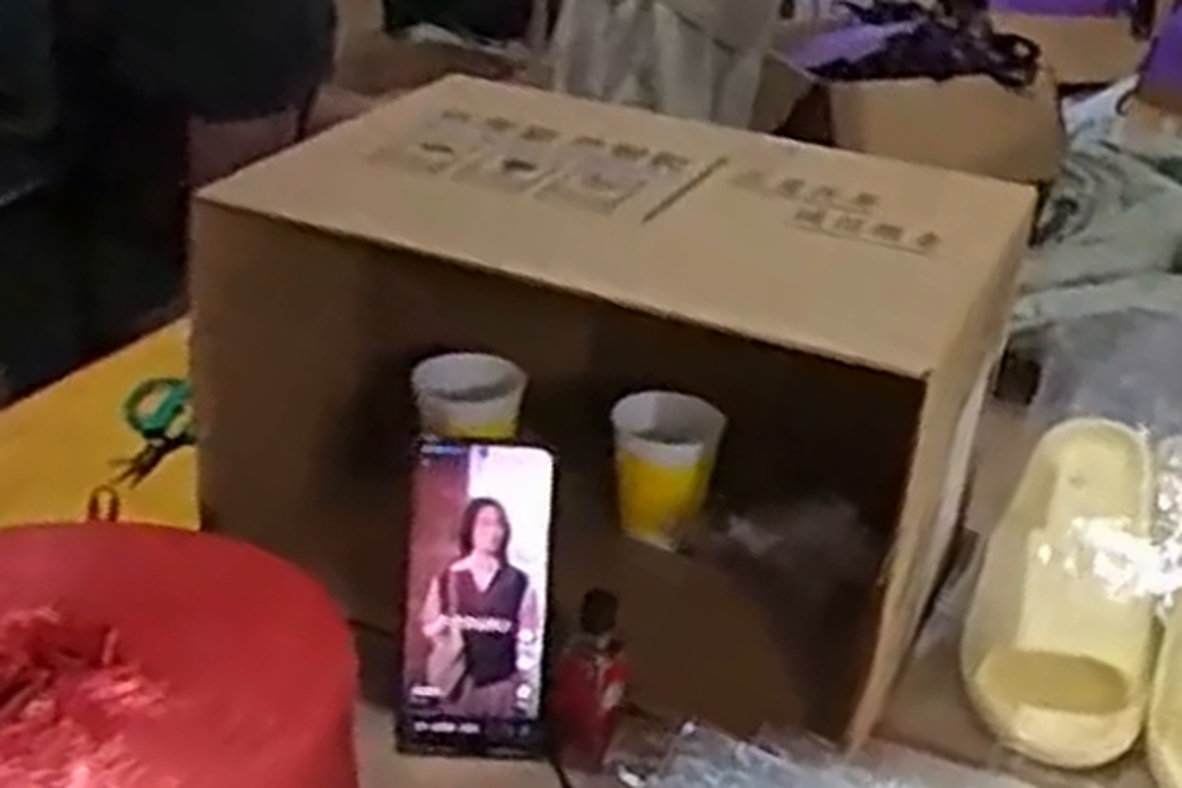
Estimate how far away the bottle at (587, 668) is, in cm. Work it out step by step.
Opposite edges: (608, 590), (572, 767)
True size across the view ~ 9.3 cm
Size in pixels = sqrt((608 - 572)**2 + (767 - 590)**2) = 181 px
Focal length ~ 1560 px
Distance from the camera = focal length * true size / size in pixels = 1560 * 9.3 / 181 = 80.2 cm
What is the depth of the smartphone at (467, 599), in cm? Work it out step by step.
Opposite edges: (484, 440), (467, 755)
True size across the view ~ 15.8 cm
Size in pixels = sqrt((484 - 467)**2 + (755 - 440)**2) = 315 px
Distance from the camera = focal length * true size / size in pixels = 1560 * 15.8 / 315 = 78.2 cm
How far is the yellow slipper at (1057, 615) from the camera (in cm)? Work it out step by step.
Opposite edges: (1090, 417), (1039, 762)
True size across the view ~ 20.4 cm
Size in pixels = sqrt((1090 - 1039)**2 + (762 - 417)**2) = 349 px
Distance from the camera = focal length * true size / size in pixels = 1560 * 20.4 / 349 = 91.2 cm
